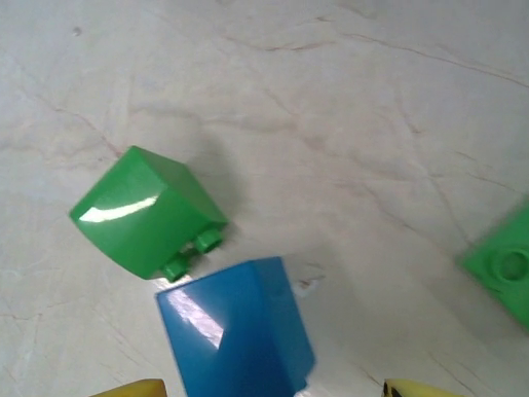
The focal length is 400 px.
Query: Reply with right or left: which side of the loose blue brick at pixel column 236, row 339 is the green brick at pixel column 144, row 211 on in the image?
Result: left
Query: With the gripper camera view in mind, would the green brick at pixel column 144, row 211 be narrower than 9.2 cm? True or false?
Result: true
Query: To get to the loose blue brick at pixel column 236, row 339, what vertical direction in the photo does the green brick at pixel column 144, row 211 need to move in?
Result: down
